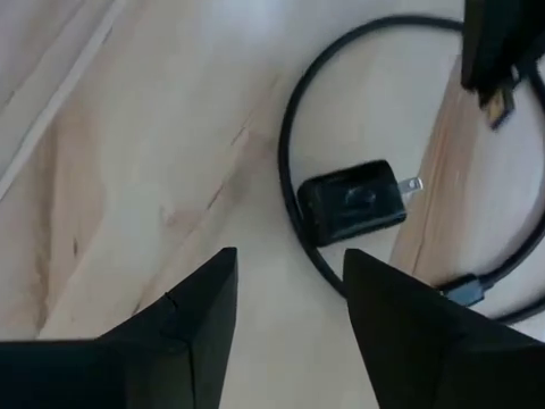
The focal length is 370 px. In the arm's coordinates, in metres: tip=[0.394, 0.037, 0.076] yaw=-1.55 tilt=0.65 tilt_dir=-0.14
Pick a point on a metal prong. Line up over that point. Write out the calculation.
Metal prong: pixel (411, 185)
Where the gripper would land: (267, 282)
Error right in the picture ~ 0.080 m
Error up in the picture ~ 0.052 m
Picture right, in the arm's axes = (cos(yaw), sin(yaw)) = (cos(-1.55), sin(-1.55)) = (0.021, -1.000)
Picture up, in the arm's axes = (-sin(yaw), cos(yaw)) = (1.000, 0.021)
Move = error right * picture right + error up * picture up = 0.080 * (0.021, -1.000) + 0.052 * (1.000, 0.021) = (0.054, -0.079) m
New position = tip + move = (0.394, 0.037) + (0.054, -0.079) = (0.448, -0.042) m
Distance to move = sqrt(0.054**2 + (-0.079)**2) = 0.096 m
Lined up before the move (within 0.02 m)? 0.096 >= 0.02, so no
